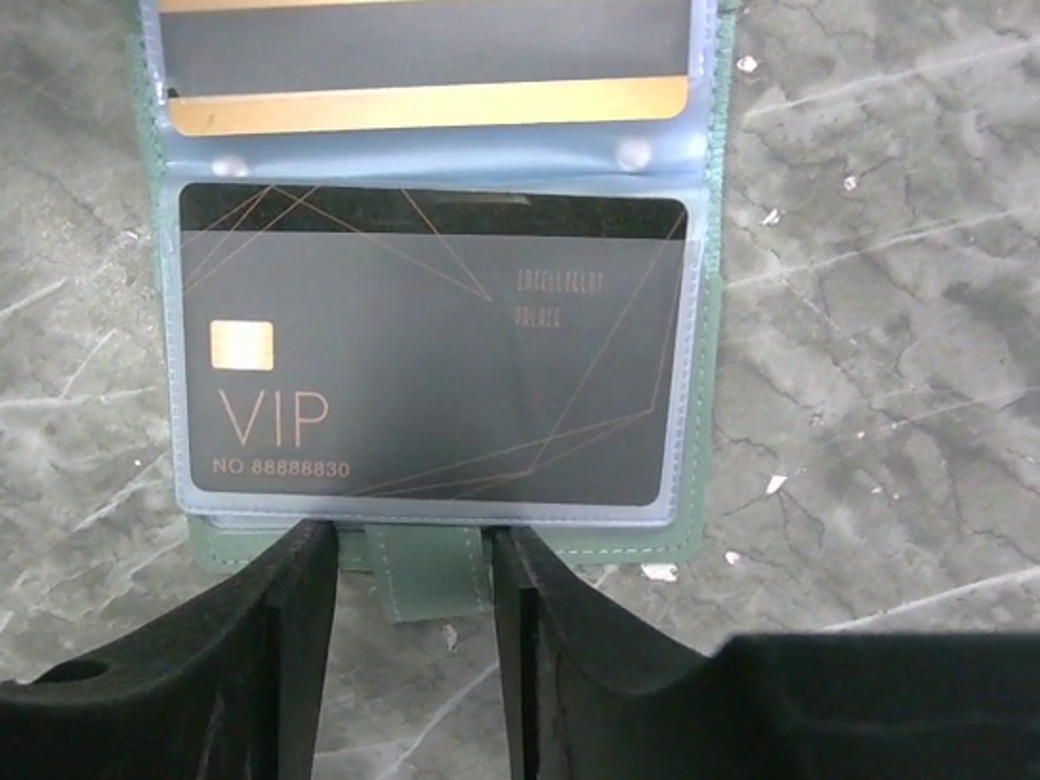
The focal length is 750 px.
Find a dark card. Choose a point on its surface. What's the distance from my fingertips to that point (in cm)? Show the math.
Where the fingertips would meet: pixel (428, 525), depth ≈ 14.9 cm
Dark card: pixel (436, 346), depth ≈ 13.4 cm
Forward = object depth - fingertip depth = 13.4 - 14.9 = -1.5 cm
Right of the fingertips ≈ 0.2 cm
Down from the fingertips ≈ -3.4 cm
Total distance = √(forward² + right² + down²) = √((-1.5)² + 0.2² + (-3.4)²) = 3.7 cm
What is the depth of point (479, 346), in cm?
13.3
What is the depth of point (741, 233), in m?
0.139
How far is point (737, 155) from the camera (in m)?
0.135
